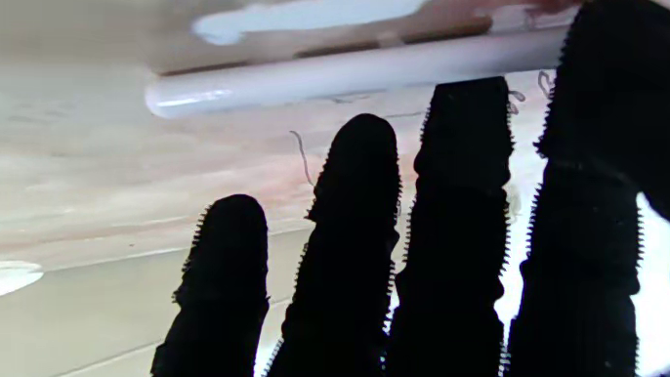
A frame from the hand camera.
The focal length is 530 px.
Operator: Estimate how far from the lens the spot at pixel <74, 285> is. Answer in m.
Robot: Around 0.416 m.
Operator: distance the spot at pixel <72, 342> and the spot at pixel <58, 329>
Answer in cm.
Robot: Around 1.3 cm.
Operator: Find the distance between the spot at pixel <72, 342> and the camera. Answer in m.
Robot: Around 0.404 m.
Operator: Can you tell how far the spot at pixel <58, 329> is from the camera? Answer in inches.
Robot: Around 16.0 in.
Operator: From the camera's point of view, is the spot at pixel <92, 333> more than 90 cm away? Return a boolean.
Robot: False
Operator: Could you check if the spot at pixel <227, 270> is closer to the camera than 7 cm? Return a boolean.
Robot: False
